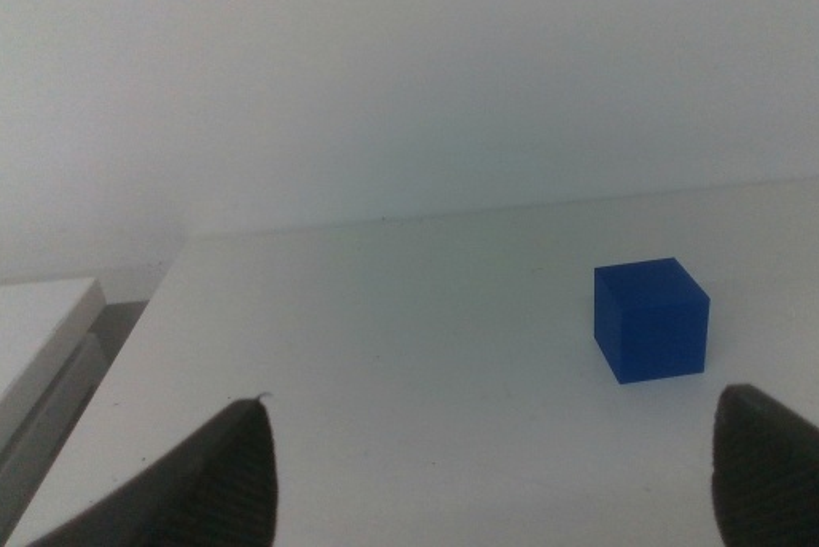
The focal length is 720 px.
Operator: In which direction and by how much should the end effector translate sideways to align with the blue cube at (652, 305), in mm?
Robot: About 94 mm right.
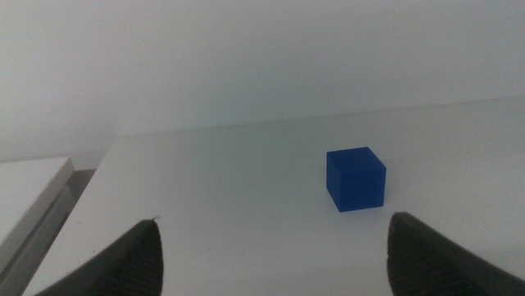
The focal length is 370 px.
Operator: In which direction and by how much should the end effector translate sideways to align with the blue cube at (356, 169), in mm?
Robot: About 95 mm right.
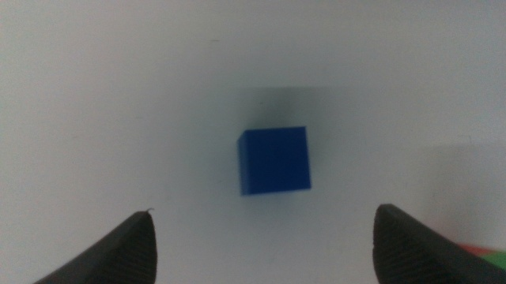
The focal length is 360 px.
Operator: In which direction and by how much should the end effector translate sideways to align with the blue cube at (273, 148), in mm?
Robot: About 12 mm right.
